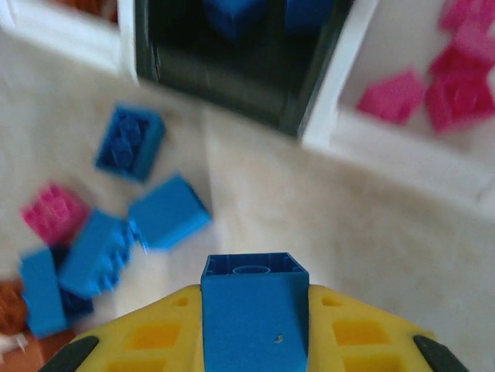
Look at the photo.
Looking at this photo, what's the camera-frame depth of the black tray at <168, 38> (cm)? 21
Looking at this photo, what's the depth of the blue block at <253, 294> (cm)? 8
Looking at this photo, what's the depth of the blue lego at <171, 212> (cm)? 18
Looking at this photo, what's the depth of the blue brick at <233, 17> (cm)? 22
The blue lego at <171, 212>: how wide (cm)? 5
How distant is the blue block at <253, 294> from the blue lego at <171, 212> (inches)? 4
